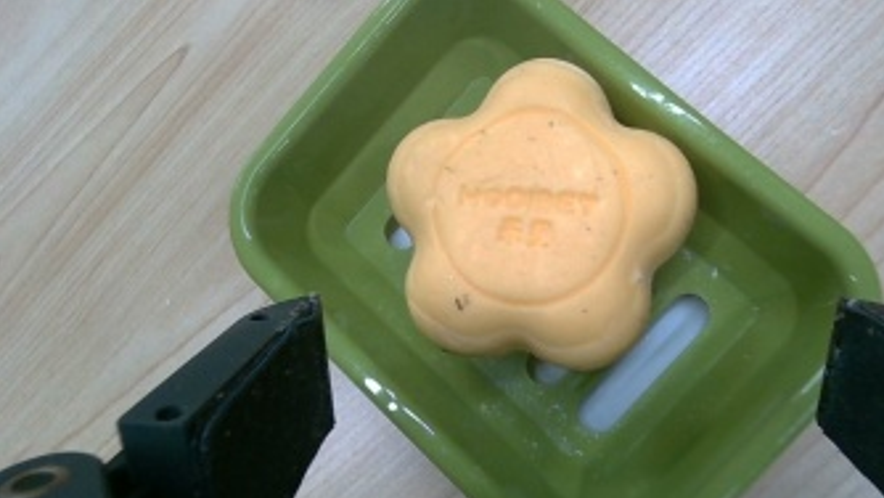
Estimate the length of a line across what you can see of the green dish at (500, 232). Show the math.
Real size ≈ 12.6 cm
Edges: (321, 77), (768, 463)
Size in the image = √((768 - 321)² + (463 - 77)²) = 591 px
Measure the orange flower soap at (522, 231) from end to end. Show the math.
Real size ≈ 5.9 cm
Edges: (467, 352), (592, 80)
Size in the image = √((592 - 467)² + (352 - 80)²) = 299 px
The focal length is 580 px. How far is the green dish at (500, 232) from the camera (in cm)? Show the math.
Depth = focal length · real size / size in the image = 580 · 12.6 / 591 = 12.4 cm
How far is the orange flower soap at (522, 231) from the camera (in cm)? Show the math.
Depth = focal length · real size / size in the image = 580 · 5.9 / 299 = 11.4 cm
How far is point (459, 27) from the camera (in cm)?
13.6
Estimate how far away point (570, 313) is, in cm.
10.8
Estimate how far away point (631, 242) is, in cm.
10.8
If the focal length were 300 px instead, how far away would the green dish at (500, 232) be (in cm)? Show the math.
Depth = focal length · real size / size in the image = 300 · 12.6 / 591 = 6.4 cm
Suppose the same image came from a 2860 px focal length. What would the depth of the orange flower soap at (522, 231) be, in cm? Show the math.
Depth = focal length · real size / size in the image = 2860 · 5.9 / 299 = 56.4 cm
